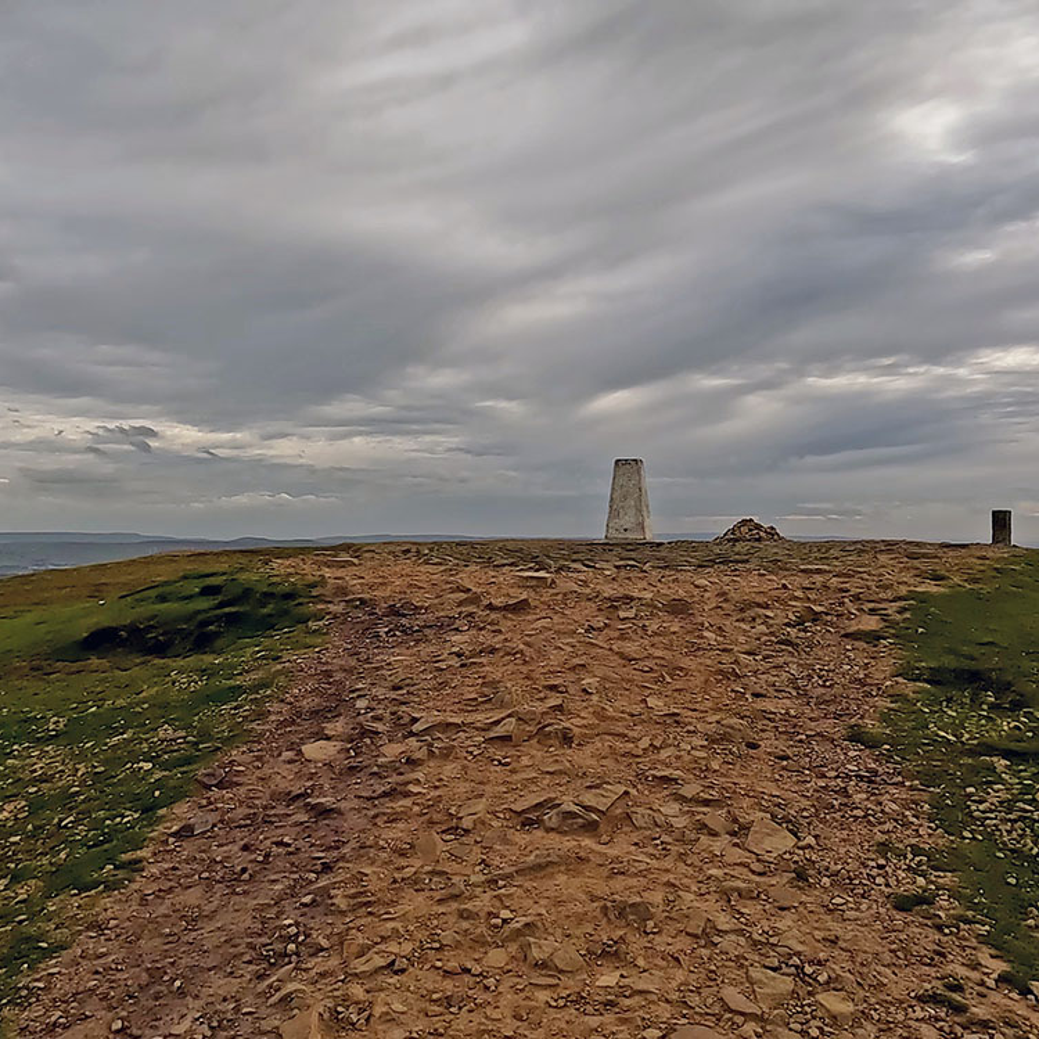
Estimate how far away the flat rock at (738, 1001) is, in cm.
726.8
